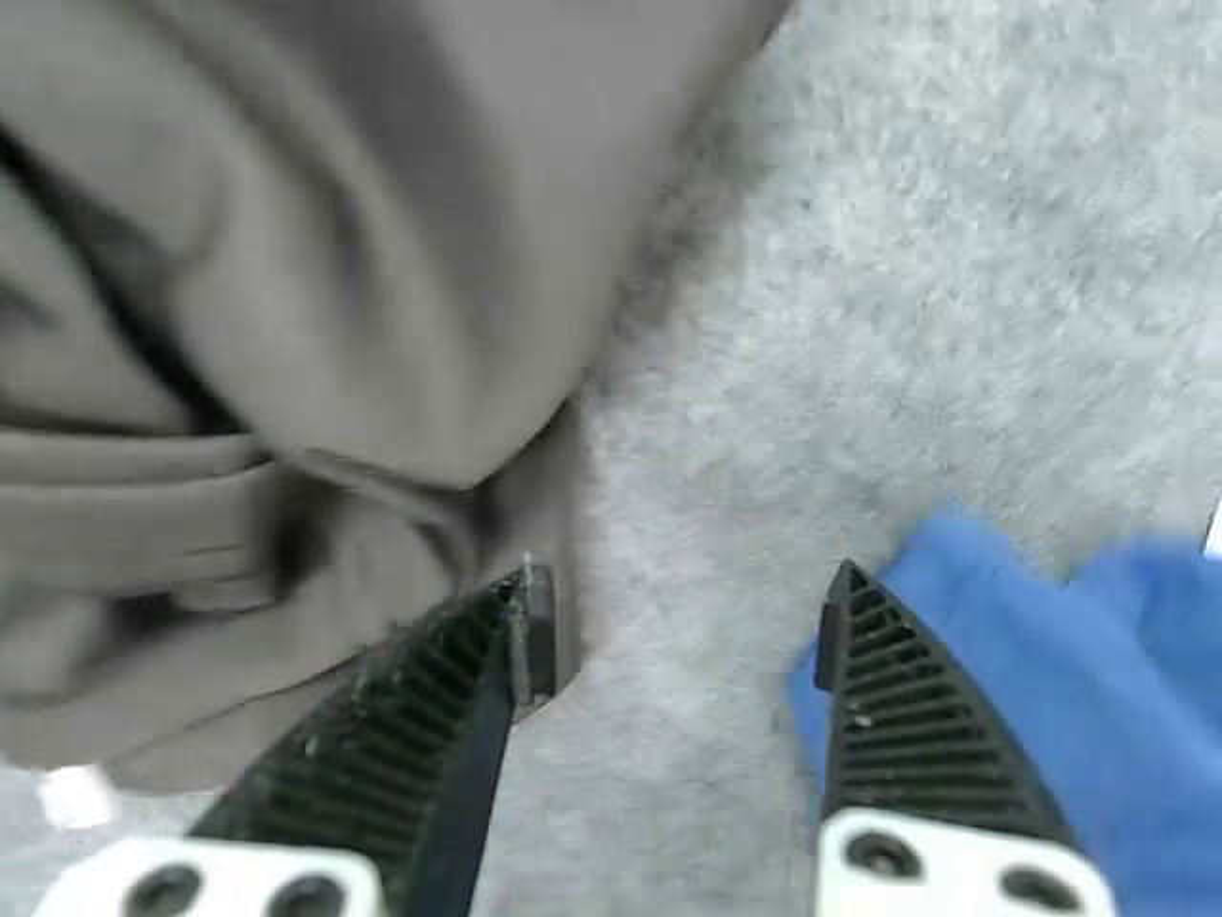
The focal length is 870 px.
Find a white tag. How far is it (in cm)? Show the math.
Location: (79, 797)
Opposite edges: (42, 803), (114, 793)
Size in pixels = √((114 − 42)² + (803 − 793)²) = 73 px
True size ≈ 1.5 cm
Depth = focal length × true size / size in pixels = 870 × 1.5 / 73 = 17.9 cm
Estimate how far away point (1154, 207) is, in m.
0.186
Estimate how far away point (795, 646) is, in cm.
19.5
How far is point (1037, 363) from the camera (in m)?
0.189
